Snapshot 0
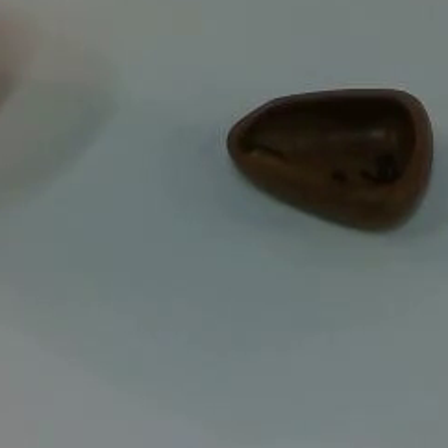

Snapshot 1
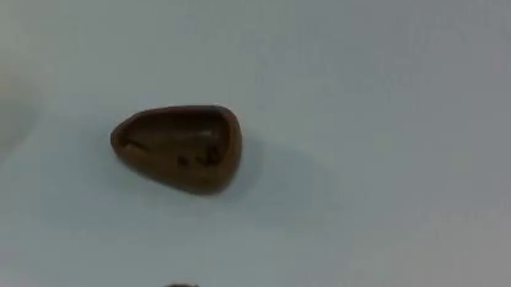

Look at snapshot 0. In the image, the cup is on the right.
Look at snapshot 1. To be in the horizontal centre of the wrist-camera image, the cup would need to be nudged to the right.
